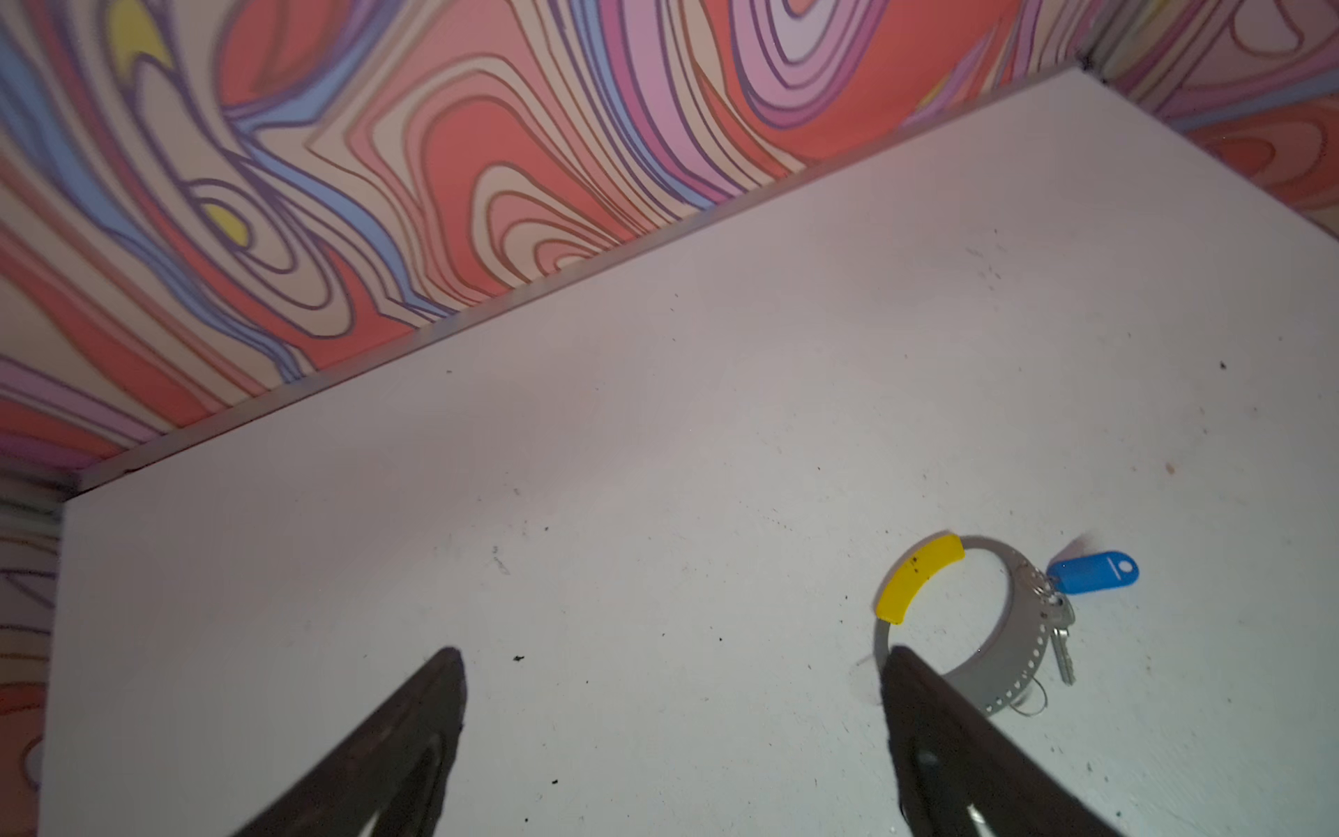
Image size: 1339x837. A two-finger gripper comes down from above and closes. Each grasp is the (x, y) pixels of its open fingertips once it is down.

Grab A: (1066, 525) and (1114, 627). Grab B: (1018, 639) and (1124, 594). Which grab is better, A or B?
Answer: A

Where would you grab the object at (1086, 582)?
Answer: [[1069, 542], [1104, 608]]

